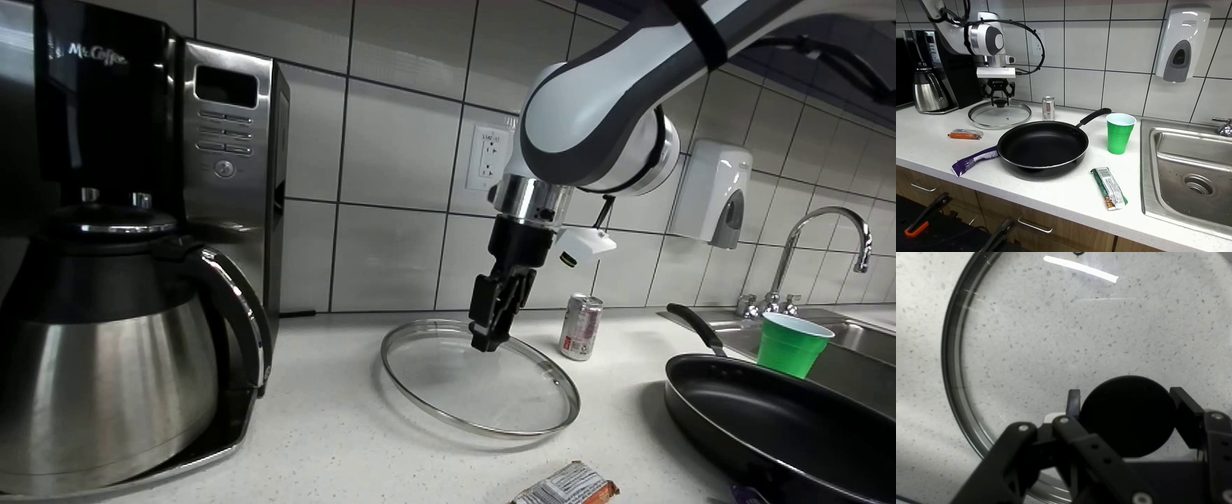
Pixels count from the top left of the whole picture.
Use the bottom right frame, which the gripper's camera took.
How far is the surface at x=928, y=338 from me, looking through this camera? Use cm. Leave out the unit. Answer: 21.4
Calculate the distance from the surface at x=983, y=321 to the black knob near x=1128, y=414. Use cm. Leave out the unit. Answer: 13.6
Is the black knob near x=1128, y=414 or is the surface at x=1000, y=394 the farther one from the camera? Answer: surface at x=1000, y=394
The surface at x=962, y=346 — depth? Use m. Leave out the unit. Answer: 0.217
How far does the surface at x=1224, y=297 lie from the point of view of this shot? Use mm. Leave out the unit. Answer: 199
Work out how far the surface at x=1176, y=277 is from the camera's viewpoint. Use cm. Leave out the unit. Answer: 19.3
